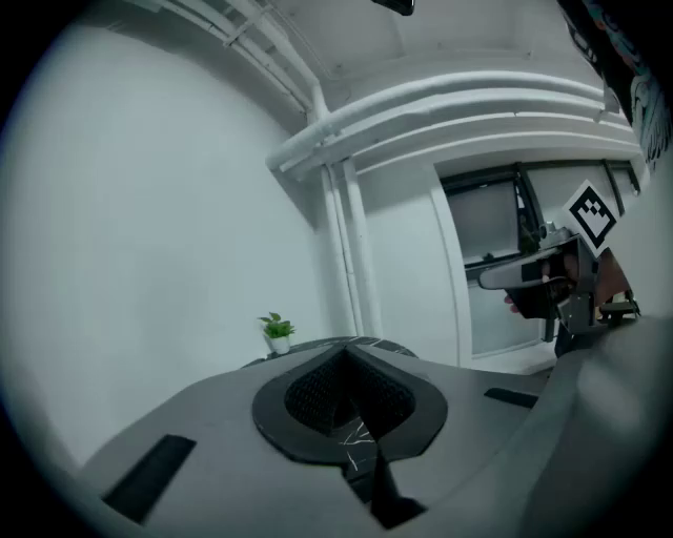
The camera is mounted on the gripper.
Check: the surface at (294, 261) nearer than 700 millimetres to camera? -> Nope.
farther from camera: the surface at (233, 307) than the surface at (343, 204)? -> Nope.
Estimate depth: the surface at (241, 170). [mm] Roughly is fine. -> 826 millimetres.
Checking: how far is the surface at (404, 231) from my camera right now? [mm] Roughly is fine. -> 1141 millimetres.
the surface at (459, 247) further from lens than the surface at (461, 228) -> Nope.
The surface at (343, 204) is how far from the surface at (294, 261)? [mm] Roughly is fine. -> 571 millimetres.
